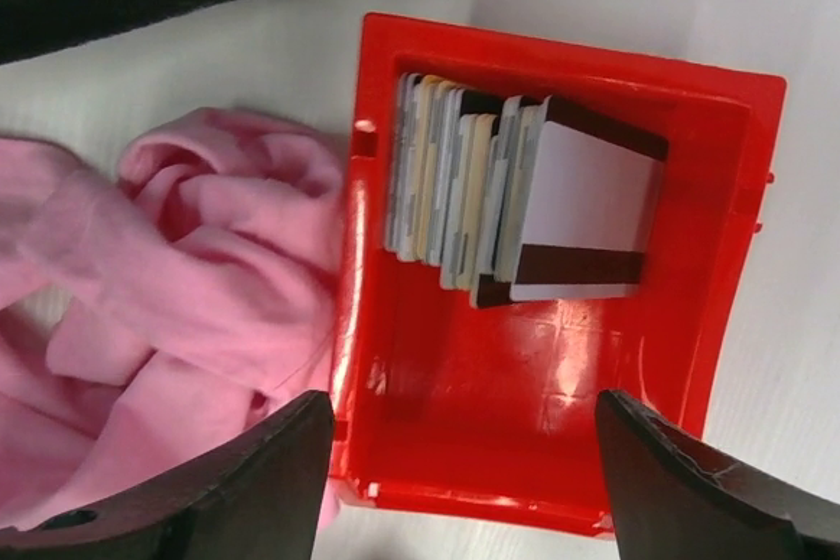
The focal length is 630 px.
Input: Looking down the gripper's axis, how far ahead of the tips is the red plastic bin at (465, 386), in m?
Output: 0.074
